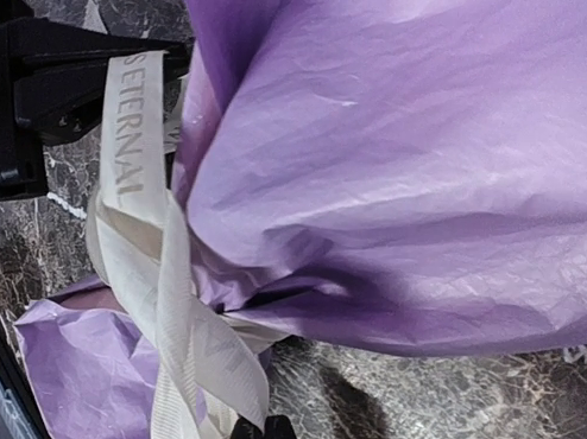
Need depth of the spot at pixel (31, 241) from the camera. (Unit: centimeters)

29.1

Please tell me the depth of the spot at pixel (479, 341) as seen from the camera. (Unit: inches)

3.4

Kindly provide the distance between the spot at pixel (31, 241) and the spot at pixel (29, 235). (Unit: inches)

0.3

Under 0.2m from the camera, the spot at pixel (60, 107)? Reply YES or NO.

YES

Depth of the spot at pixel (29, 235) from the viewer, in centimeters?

29.4

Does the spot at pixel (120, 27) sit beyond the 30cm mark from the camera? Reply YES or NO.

NO

